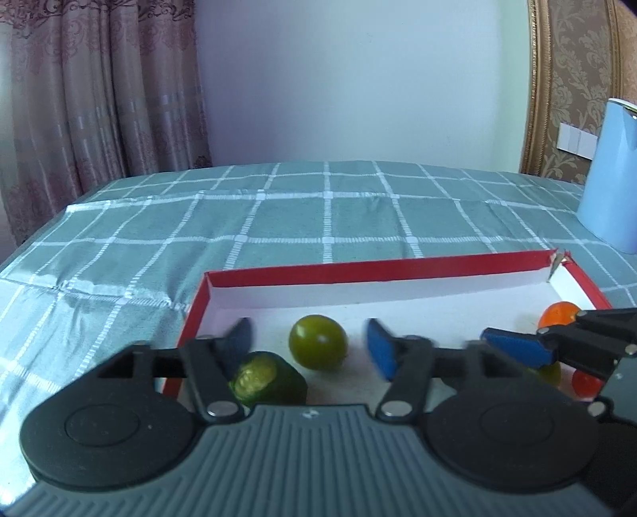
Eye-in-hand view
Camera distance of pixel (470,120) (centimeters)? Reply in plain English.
From where the picture was taken, pixel (470,120) is about 83.2 centimeters away.
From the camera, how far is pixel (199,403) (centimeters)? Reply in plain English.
The distance from the camera to pixel (199,403) is 6.2 centimeters.
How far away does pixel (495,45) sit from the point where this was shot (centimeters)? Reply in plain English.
The distance from the camera to pixel (495,45) is 65.1 centimeters.
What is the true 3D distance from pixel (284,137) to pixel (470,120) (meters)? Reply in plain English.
As the crow flies, pixel (284,137) to pixel (470,120) is 0.689 meters.
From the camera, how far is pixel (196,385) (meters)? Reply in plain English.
Measured from the camera, pixel (196,385) is 0.069 meters away.
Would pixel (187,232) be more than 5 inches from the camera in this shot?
yes
